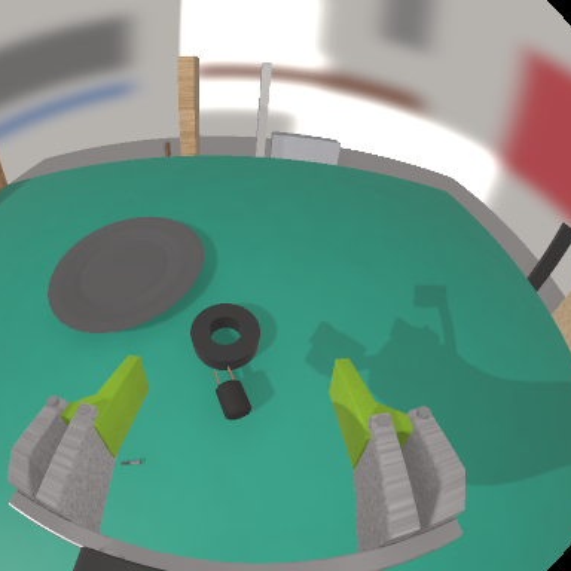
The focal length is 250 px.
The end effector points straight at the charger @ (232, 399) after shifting 0.01 meters left and 0.08 meters down.
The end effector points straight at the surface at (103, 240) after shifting 0.23 meters left and 0.02 meters up.
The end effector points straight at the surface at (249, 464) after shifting 0.00 meters right and 0.12 meters down.
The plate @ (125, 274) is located 0.26 meters from the end effector's fingertips.
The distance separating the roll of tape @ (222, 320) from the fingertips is 0.16 meters.
